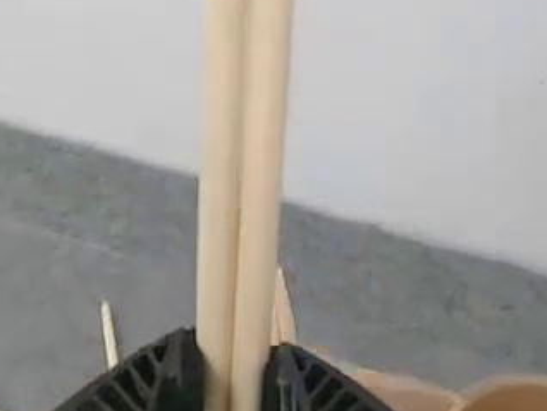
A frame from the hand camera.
* **depth reading for point (394, 165):** 54 cm.
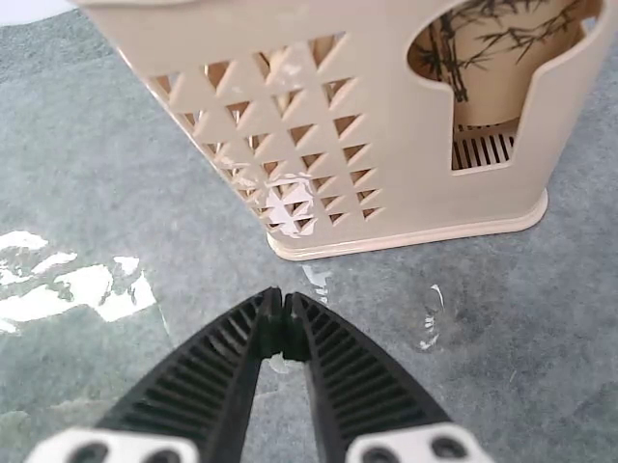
* **depth reading for the printed cup at (483, 49):** 13 cm.
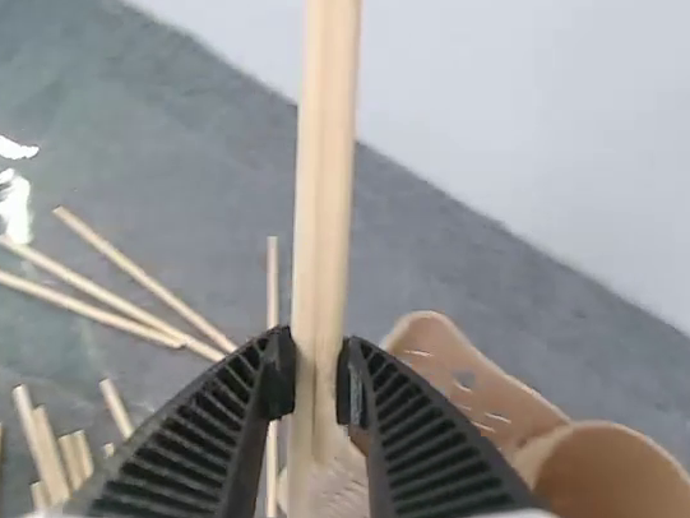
* **depth reading for point (412, 86):** 46 cm.
